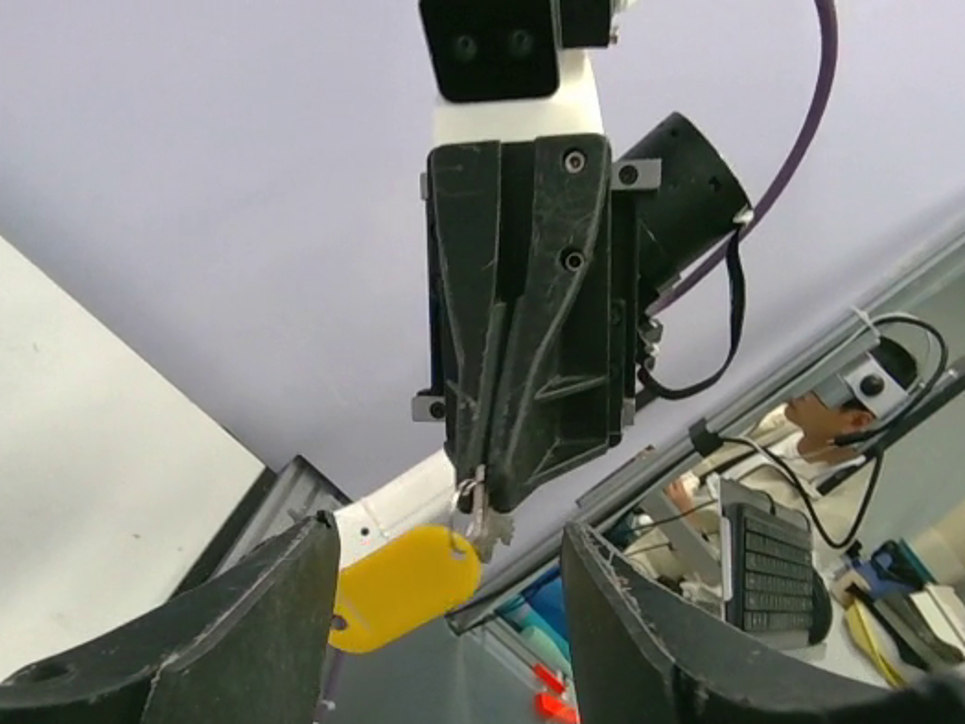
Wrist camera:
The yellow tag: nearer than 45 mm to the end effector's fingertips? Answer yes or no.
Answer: Yes.
